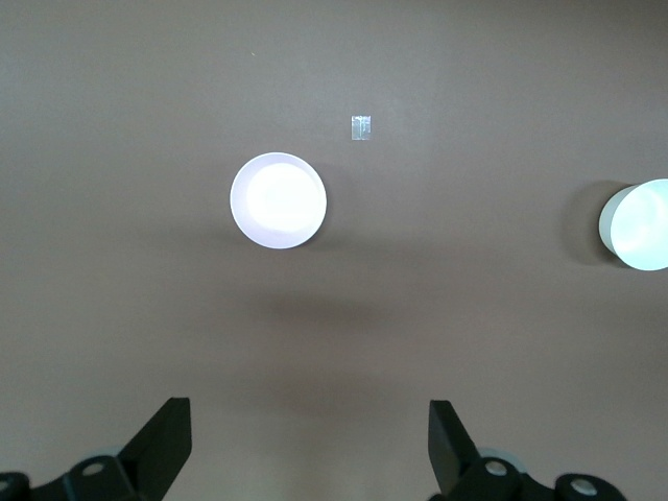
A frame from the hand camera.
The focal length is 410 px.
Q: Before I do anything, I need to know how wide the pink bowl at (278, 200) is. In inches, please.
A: 4.8 inches
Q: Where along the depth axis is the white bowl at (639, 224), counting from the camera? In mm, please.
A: 527 millimeters
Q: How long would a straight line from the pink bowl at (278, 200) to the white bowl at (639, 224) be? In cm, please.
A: 47.7 centimeters
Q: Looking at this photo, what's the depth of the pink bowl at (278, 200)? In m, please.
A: 0.536 meters
